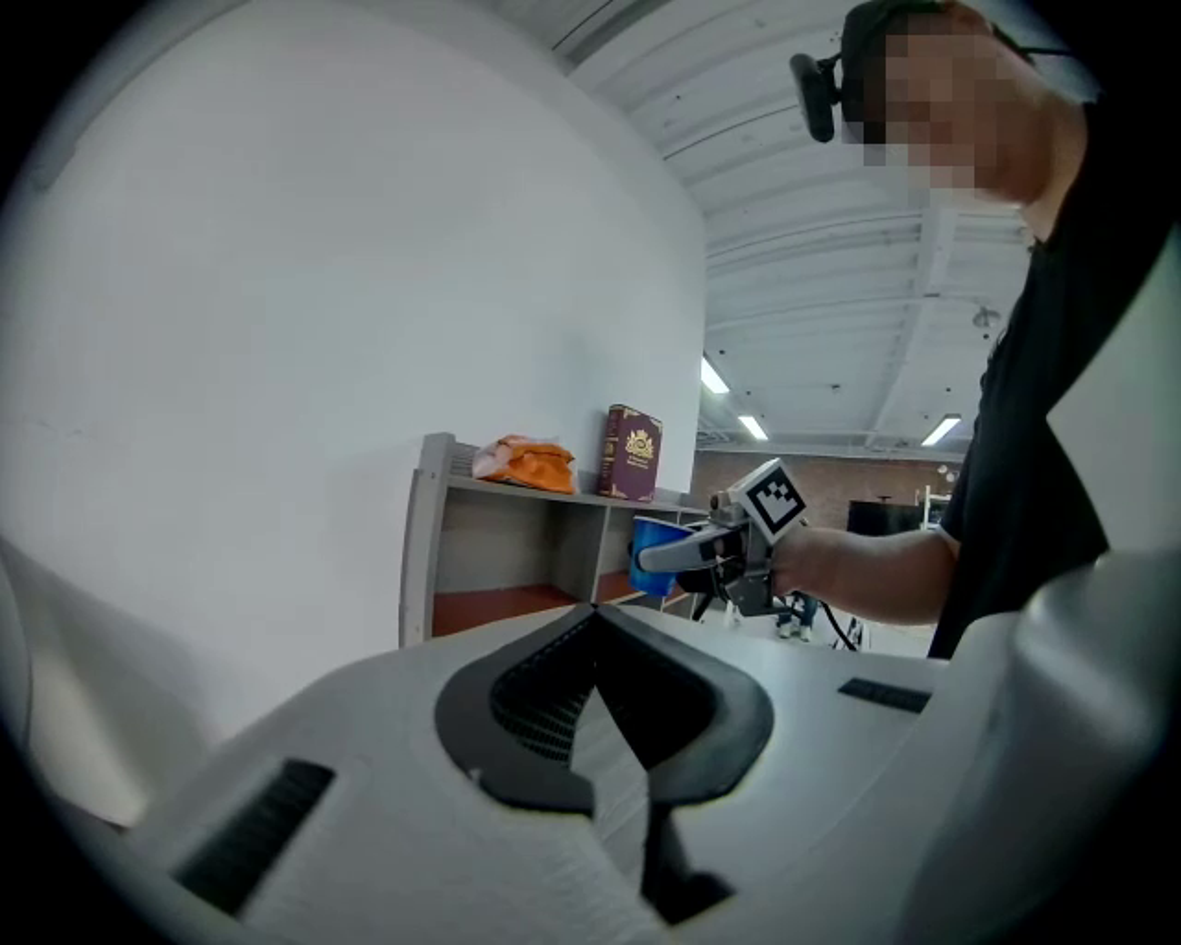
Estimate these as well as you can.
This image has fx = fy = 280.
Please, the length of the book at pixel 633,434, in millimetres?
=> 225 millimetres
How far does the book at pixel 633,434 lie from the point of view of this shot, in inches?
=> 26.7 inches
